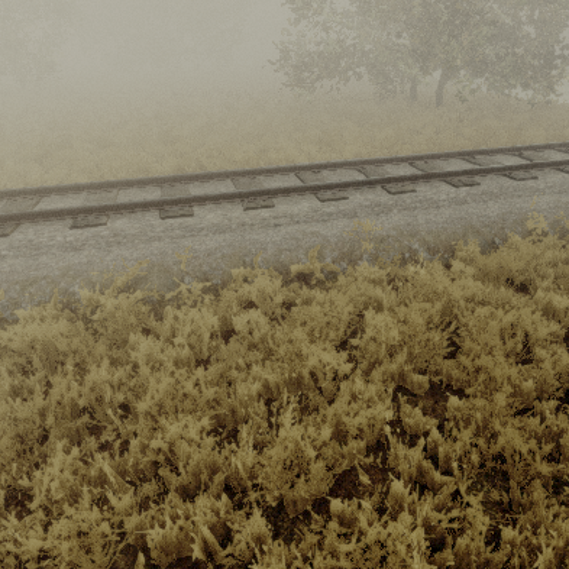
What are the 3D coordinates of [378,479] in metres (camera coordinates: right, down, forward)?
(0.82, 1.66, 3.97)

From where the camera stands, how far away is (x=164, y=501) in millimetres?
3993

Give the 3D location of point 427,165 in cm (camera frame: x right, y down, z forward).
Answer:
(330, -272, 1019)

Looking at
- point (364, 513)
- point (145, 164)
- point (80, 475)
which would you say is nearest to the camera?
point (364, 513)

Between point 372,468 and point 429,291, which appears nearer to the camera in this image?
point 372,468

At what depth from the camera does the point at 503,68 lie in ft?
59.7

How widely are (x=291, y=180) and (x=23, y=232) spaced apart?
494cm

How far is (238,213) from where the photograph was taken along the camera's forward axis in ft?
26.4

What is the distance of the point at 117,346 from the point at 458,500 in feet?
14.0

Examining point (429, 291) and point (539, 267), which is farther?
point (539, 267)

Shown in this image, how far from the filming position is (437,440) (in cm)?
408

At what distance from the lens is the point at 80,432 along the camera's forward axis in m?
4.62

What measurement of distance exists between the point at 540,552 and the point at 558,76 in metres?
19.7

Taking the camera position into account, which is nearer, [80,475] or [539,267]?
[80,475]

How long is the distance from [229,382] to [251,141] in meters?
11.9

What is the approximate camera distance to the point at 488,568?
3.10 m

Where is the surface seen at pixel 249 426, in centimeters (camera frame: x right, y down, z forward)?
(-30, 130, 440)

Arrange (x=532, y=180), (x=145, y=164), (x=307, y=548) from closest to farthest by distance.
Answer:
(x=307, y=548) → (x=532, y=180) → (x=145, y=164)

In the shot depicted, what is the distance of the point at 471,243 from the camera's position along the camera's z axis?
23.5 ft

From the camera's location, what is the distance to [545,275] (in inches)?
259

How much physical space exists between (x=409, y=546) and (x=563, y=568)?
3.67 feet

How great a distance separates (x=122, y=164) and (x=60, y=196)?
2755 mm
